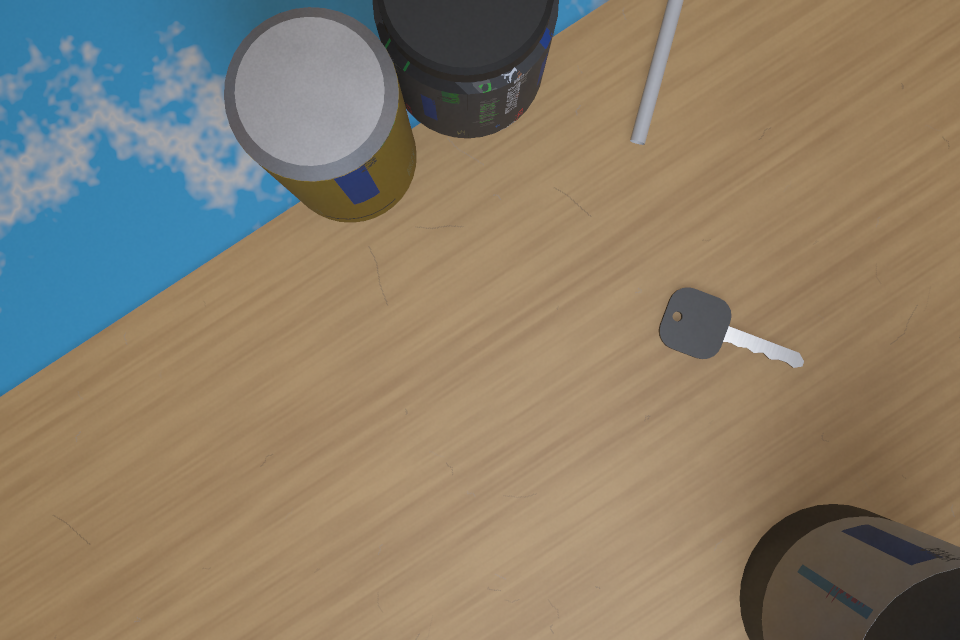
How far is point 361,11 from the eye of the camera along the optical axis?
52.3 cm

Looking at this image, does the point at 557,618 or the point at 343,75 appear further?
the point at 557,618

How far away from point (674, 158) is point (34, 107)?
0.260 metres

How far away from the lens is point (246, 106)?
1.263 feet

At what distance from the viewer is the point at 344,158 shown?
15.16 inches

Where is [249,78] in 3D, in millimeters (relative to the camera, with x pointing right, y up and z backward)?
(-69, 72, -385)

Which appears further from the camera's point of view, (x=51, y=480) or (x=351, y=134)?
(x=51, y=480)

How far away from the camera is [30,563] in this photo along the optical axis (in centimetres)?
51.4

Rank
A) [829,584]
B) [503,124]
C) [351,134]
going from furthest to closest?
[503,124] → [829,584] → [351,134]

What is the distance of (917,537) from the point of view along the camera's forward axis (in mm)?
424

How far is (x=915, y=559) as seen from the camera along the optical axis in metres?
0.389

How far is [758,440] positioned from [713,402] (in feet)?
0.078

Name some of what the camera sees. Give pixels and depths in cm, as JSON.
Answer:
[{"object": "key", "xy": [711, 329], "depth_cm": 51.5}]

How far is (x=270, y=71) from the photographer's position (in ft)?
1.264

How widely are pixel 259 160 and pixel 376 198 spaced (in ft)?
0.274

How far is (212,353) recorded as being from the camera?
51.7cm

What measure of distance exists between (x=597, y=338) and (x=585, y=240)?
40 millimetres

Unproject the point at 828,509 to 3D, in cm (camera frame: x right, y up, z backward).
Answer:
(13.6, -7.4, -50.3)
